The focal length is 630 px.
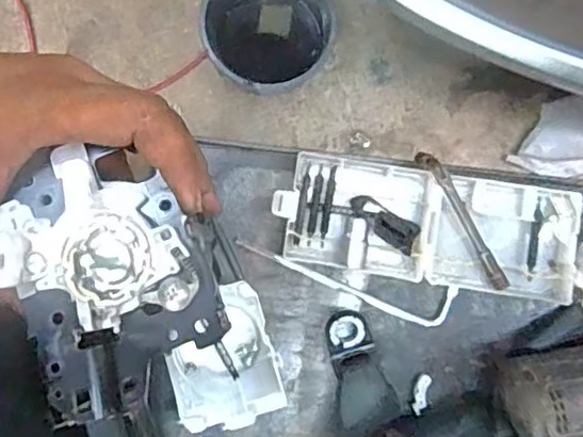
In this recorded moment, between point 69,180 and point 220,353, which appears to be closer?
point 69,180

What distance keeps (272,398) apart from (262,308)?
0.218ft

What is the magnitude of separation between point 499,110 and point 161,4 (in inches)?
32.21

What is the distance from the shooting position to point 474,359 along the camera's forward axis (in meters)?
0.53

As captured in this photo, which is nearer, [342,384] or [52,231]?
[52,231]

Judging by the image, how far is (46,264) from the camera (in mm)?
262

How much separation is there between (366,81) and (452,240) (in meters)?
0.97

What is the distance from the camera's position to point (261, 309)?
0.50m

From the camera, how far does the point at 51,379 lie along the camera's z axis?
0.26 m

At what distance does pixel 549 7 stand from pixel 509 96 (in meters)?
0.29

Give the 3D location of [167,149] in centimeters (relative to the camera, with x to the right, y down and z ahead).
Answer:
(-5.1, -2.8, 25.3)

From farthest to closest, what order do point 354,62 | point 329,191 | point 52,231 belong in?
point 354,62
point 329,191
point 52,231

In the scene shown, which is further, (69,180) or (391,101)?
(391,101)

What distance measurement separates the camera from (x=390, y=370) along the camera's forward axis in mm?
528

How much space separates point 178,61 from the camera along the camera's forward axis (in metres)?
1.41

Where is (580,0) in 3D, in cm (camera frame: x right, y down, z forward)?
(51.4, -39.2, 113.2)

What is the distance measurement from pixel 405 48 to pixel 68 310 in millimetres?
1269

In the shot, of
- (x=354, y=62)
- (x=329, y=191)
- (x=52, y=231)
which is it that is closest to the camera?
(x=52, y=231)

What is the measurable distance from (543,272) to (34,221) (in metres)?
0.40

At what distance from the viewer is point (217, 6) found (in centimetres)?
130.9

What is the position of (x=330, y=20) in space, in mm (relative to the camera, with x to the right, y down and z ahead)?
(82, -413, 1279)

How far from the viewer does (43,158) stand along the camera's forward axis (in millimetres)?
269

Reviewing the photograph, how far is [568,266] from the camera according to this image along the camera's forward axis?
523 millimetres
